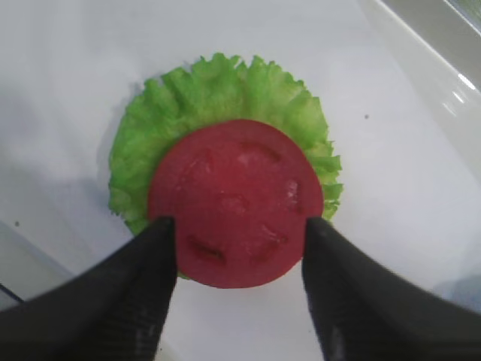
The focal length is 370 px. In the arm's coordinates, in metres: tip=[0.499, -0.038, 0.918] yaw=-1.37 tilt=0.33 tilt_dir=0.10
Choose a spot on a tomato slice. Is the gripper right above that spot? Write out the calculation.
Tomato slice: at (234, 201)
Where the gripper would land: (237, 216)
Offset right in the picture ≈ -0.001 m
Offset up in the picture ≈ 0.007 m
Picture right, in the arm's axes = (cos(yaw), sin(yaw)) = (cos(-1.37), sin(-1.37)) = (0.199, -0.980)
Picture up, in the arm's axes = (-sin(yaw), cos(yaw)) = (0.980, 0.199)
Move = offset right × picture right + offset up × picture up = -0.001 × (0.199, -0.980) + 0.007 × (0.980, 0.199) = (0.007, 0.002) m
New position = tip + move = (0.499, -0.038) + (0.007, 0.002) = (0.506, -0.036) m
Length of the move = √(0.007² + 0.002²) = 0.007 m
Lined up (within 0.02 m)? 0.007 < 0.02, so yes
